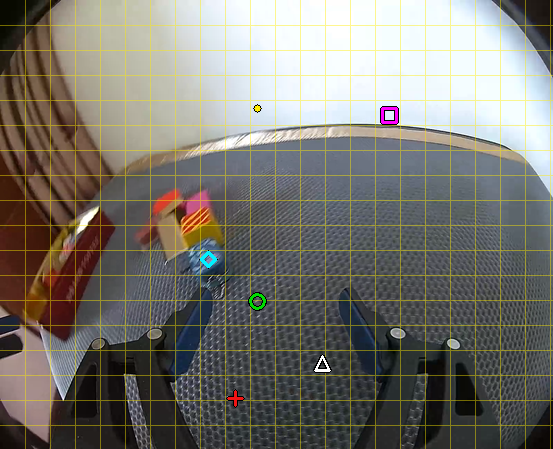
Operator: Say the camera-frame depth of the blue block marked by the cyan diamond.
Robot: about 0.15 metres
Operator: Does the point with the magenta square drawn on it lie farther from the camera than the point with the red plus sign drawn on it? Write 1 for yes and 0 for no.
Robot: 1
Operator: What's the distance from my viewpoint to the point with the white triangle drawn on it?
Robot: about 0.11 metres
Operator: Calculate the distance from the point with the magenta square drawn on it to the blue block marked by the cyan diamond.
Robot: about 0.38 metres
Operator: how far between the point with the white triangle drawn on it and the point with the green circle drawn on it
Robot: about 0.06 metres
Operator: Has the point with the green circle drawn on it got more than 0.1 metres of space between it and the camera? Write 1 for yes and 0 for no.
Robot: 1
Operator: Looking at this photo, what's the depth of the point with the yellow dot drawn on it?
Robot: about 0.38 metres
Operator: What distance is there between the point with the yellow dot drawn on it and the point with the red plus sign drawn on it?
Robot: about 0.46 metres
